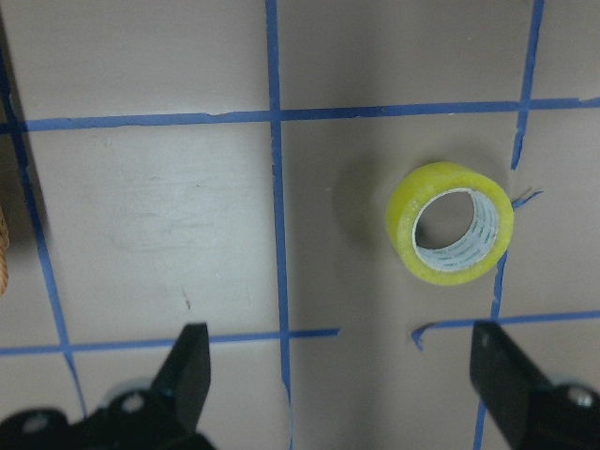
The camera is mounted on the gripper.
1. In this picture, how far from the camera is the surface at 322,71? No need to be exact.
16 inches.
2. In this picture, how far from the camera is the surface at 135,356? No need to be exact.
19 inches.
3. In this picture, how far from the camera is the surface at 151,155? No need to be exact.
16 inches.
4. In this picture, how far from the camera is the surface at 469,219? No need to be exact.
18 inches.
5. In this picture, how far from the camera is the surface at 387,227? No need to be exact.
17 inches.
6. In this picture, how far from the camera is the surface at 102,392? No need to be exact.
20 inches.
